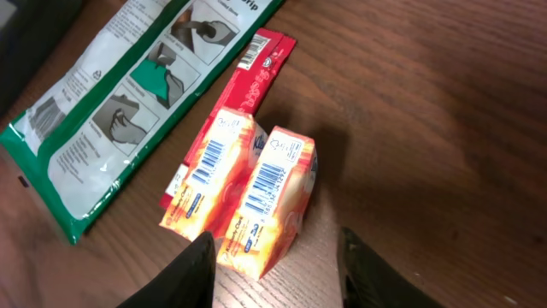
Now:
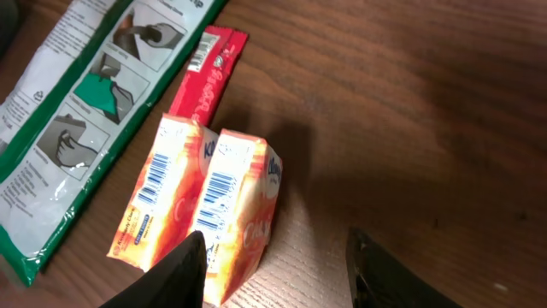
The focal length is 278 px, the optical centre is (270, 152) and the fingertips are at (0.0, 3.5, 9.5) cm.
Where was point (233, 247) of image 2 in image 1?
[275, 231]
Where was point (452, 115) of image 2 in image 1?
[483, 138]
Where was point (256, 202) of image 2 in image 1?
[298, 194]
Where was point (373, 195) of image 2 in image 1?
[399, 202]
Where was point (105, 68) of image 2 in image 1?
[161, 56]
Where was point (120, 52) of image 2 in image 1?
[177, 43]
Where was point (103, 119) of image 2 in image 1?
[155, 103]
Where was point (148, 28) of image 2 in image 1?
[204, 24]
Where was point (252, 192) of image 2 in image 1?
[297, 184]
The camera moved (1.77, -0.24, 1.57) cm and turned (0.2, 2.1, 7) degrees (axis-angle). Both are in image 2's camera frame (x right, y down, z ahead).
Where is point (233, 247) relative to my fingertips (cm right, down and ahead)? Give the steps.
Match in image 1: (275, 231)
Lens distortion: small
Without the rotation = (275, 231) rotated by (-0.2, -2.1, -7) degrees = (274, 231)
Disparity in x = 274 - 233 = 41 px
Pixels from centre = 274 - 270 = 4 px
Depth = (focal length * move right - pixels from centre * move ahead) / disparity = (278 * 1.77 - 4 * 1.57) / 41 = (492.06 - 6.28) / 41 = 485.78 / 41 = 11.8 cm
Right of the camera = (x - centre x) * depth / focal length = (233 - 270) * 11.8 / 278 = -1.6 cm
Down from the camera = (y - centre y) * depth / focal length = (247 - 152) * 11.8 / 278 = 4.0 cm
Offset = (right, down, depth) - fingertips = (-1.6, 4.0, 11.8) - (0.0, 3.5, 9.5) = (-1.6, 0.5, 2.3) cm
Would the fingertips close on that exact spot? no
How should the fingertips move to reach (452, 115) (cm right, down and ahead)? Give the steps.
Match in image 1: (483, 138)
Lens distortion: small, but there's too little parallax to triangulate reliably
Estimated depth: about 15.4 cm
Right of the camera = (x - centre x) * depth / focal length = (452 - 270) * 15.4 / 278 = 10.1 cm
Down from the camera = (y - centre y) * depth / focal length = (115 - 152) * 15.4 / 278 = -2.0 cm
Offset = (right, down, depth) - fingertips = (10.1, -2.0, 15.4) - (0.0, 3.5, 9.5) = (10.1, -5.5, 5.9) cm
Would the fingertips close on that exact spot? no
